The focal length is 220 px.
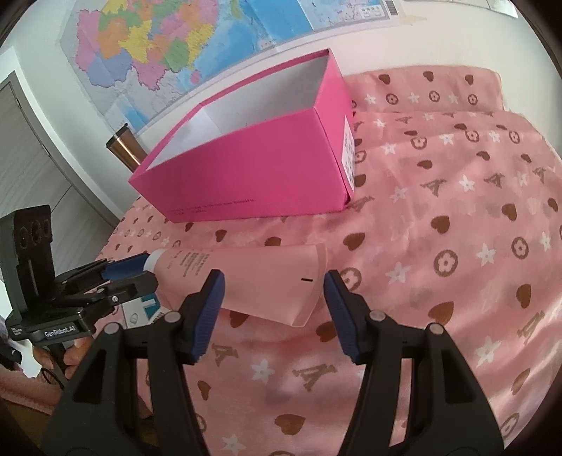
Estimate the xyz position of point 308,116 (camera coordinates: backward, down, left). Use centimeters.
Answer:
(-12.7, -6.7, -2.3)

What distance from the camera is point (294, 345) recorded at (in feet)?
0.432

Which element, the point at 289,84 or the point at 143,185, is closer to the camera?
the point at 143,185

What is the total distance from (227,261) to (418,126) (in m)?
0.283

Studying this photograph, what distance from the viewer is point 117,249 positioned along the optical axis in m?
0.388

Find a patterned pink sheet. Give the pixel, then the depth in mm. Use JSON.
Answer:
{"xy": [439, 210], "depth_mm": 141}

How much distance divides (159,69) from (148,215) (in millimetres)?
358

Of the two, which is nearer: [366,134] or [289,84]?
[366,134]

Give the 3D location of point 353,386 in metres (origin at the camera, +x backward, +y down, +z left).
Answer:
(-0.095, 0.101, -0.049)

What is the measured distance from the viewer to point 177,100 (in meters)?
0.448

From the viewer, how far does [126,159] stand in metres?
0.475

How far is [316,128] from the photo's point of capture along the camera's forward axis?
132mm

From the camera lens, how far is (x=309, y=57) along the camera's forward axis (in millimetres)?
267

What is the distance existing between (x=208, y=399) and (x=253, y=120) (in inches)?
17.61

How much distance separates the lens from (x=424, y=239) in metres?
0.136

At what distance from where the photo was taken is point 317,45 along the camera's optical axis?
27.0 cm

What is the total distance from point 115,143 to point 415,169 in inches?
24.88

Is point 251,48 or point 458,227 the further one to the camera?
point 251,48
